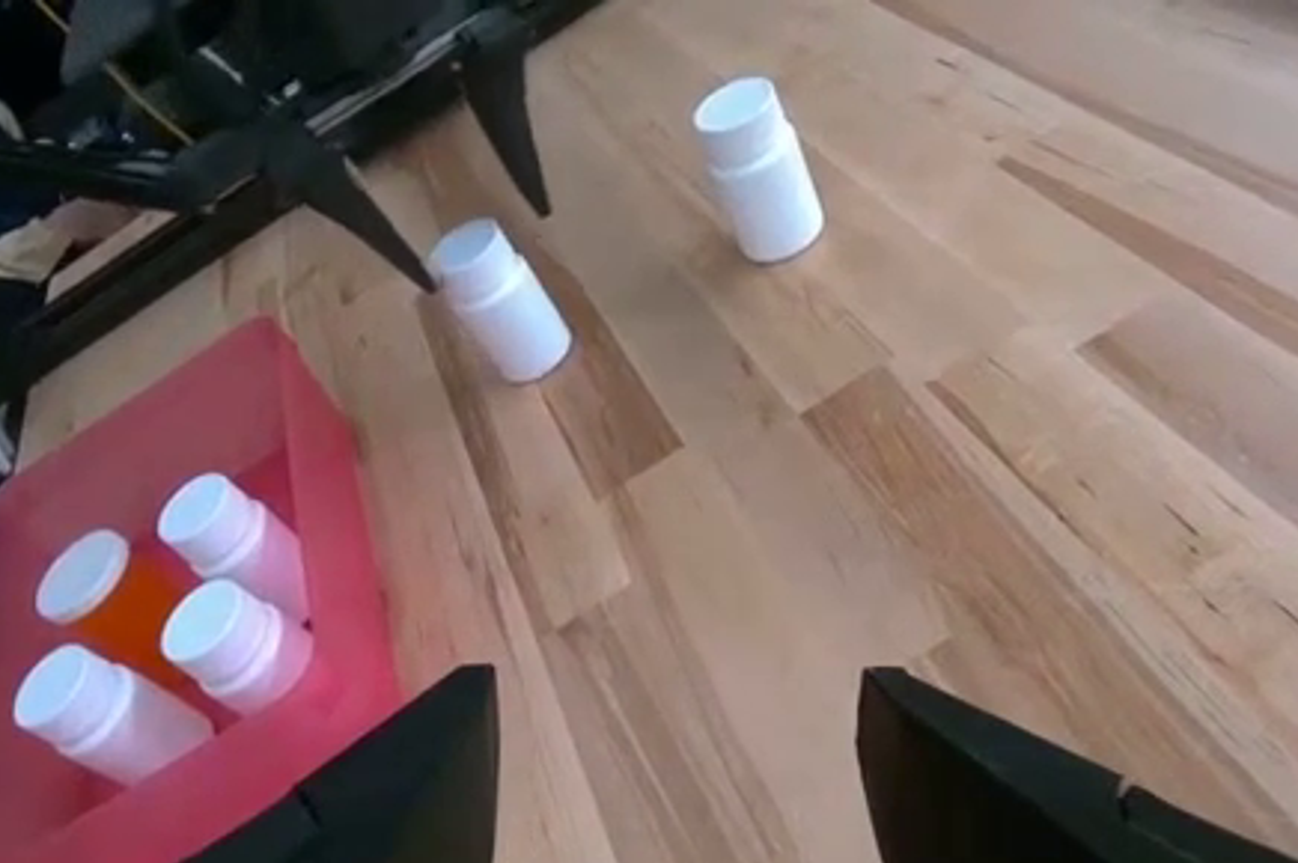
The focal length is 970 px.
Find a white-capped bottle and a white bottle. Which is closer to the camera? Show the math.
White-capped bottle: at (501, 302), depth ~ 43.9 cm
White bottle: at (111, 718), depth ~ 37.4 cm
Comparison: 37.4 < 43.9
Closer to the camera: white bottle
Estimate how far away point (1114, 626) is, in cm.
28.0
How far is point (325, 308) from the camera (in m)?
0.61
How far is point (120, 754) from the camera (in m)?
0.38
